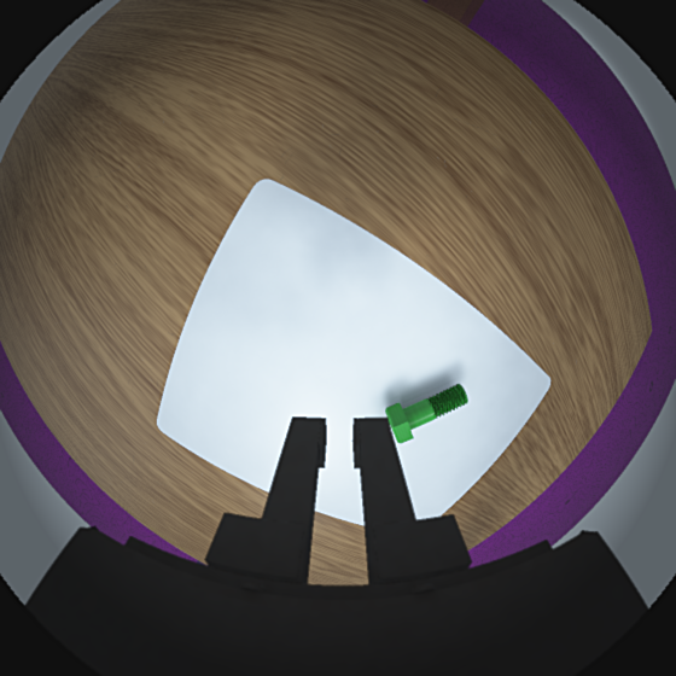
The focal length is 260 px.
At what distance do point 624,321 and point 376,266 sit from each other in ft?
1.263

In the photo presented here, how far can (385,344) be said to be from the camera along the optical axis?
0.198 m

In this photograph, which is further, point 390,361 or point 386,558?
point 390,361

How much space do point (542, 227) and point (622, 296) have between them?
0.201 m

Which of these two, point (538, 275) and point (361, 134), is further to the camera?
point (538, 275)

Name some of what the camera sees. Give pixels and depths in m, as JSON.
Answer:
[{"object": "bolt", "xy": [424, 412], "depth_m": 0.187}]

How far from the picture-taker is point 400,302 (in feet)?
0.624

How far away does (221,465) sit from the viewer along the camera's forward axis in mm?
225

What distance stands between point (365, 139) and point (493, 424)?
28.9 centimetres

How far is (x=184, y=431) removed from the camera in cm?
21.5

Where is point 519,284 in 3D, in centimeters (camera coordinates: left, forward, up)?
(-16.4, 18.8, 4.9)

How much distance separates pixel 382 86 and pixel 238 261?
200 mm

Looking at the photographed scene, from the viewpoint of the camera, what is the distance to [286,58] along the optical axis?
132mm

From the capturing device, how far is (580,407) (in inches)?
8.90

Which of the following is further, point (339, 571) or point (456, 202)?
point (339, 571)

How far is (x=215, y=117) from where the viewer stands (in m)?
0.147

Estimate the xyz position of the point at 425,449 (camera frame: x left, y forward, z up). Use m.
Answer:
(-0.085, 0.224, -0.109)

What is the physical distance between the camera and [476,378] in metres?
0.207
